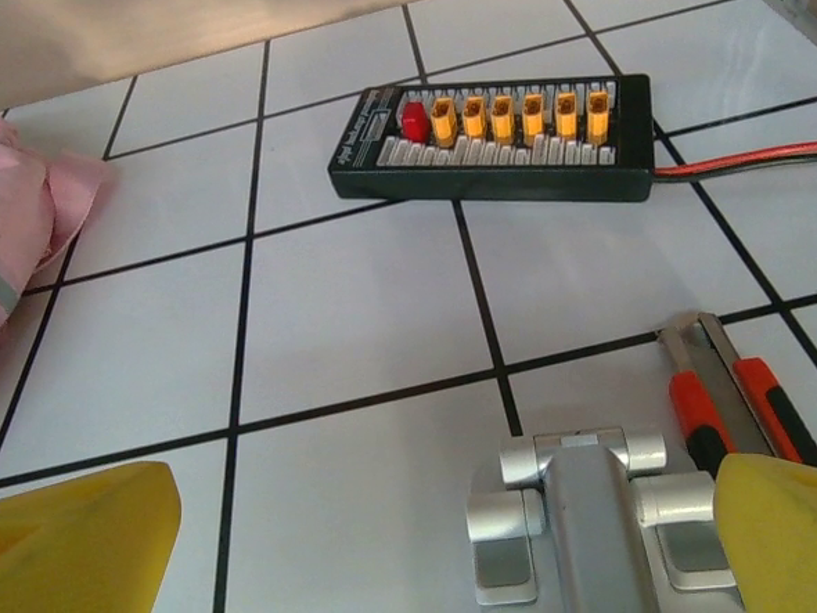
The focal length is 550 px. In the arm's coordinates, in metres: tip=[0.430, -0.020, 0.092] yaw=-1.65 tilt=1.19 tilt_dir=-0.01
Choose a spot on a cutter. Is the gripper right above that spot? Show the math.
Cutter: pixel (729, 399)
Going straight down, the gripper lands at: (486, 582)
Error right in the picture ≈ 0.076 m
Error up in the picture ≈ 0.045 m
Picture right, in the arm's axes = (cos(yaw), sin(yaw)) = (cos(-1.65), sin(-1.65)) = (-0.079, -0.997)
Picture up, in the arm's axes = (-sin(yaw), cos(yaw)) = (0.997, -0.079)
Move = error right × picture right + error up × picture up = 0.076 × (-0.079, -0.997) + 0.045 × (0.997, -0.079) = (0.039, -0.079) m
Target = tip + move = (0.430, -0.020) + (0.039, -0.079) = (0.469, -0.099) m
Distance to move = √(0.039² + (-0.079)²) = 0.088 m
Lined up (within 0.02 m)? 0.088 ≥ 0.02, so no
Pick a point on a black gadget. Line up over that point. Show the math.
Black gadget: pixel (493, 136)
Going straight down, the gripper lands at: (486, 582)
Error right in the picture ≈ 0.018 m
Error up in the picture ≈ 0.181 m
Picture right, in the arm's axes = (cos(yaw), sin(yaw)) = (cos(-1.65), sin(-1.65)) = (-0.079, -0.997)
Picture up, in the arm's axes = (-sin(yaw), cos(yaw)) = (0.997, -0.079)
Move = error right × picture right + error up × picture up = 0.018 × (-0.079, -0.997) + 0.181 × (0.997, -0.079) = (0.179, -0.032) m
Target = tip + move = (0.430, -0.020) + (0.179, -0.032) = (0.609, -0.052) m
Distance to move = √(0.179² + (-0.032)²) = 0.182 m
Already lined up (within 0.02 m)? 0.182 ≥ 0.02, so no
